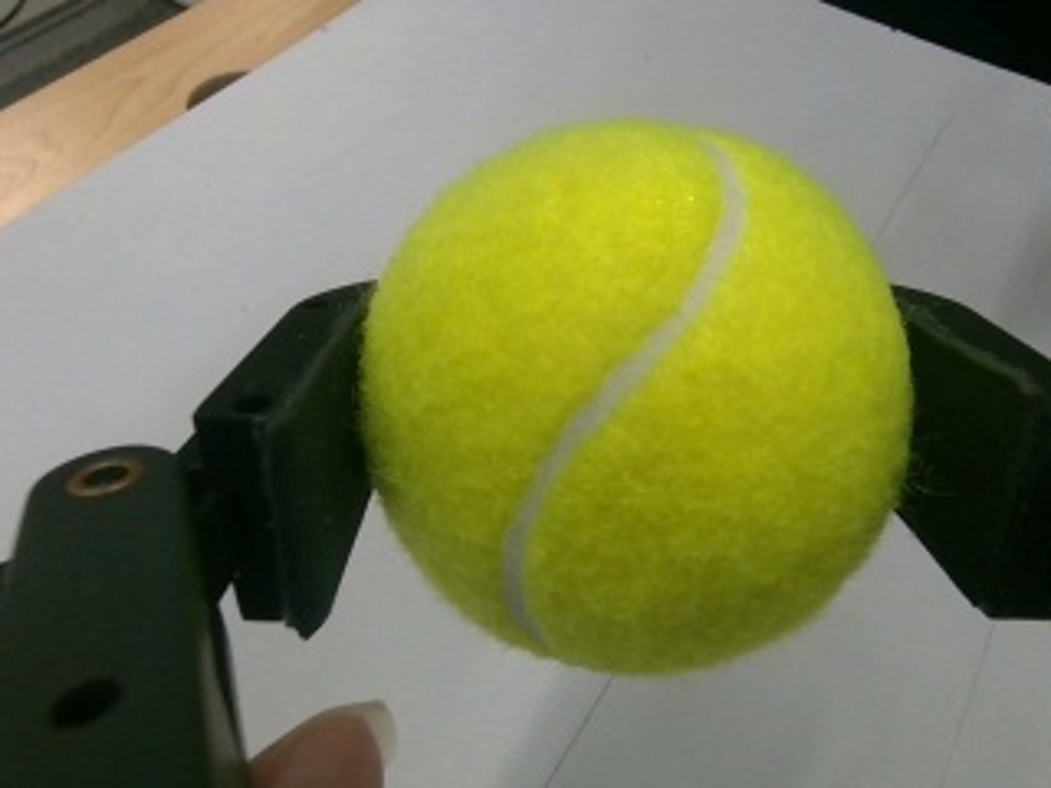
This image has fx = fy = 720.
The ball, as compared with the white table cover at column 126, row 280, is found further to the right in the image.
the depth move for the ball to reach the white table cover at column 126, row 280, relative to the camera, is farther
